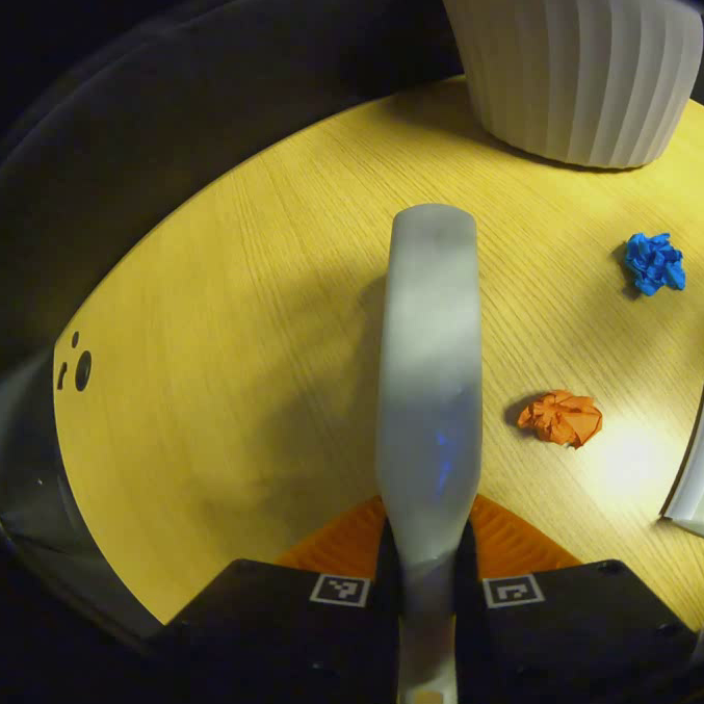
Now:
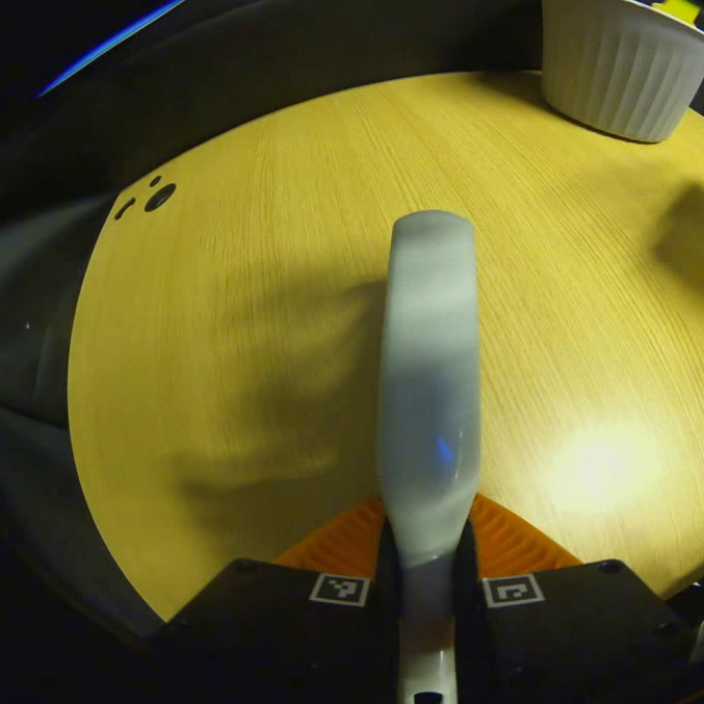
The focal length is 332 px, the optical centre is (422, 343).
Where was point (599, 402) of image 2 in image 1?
hidden
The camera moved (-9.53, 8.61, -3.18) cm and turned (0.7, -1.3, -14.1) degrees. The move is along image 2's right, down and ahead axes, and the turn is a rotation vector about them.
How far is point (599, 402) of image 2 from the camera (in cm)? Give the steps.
Match in image 1: hidden, so can't triangulate
Depth by eye ≈ 17.8 cm
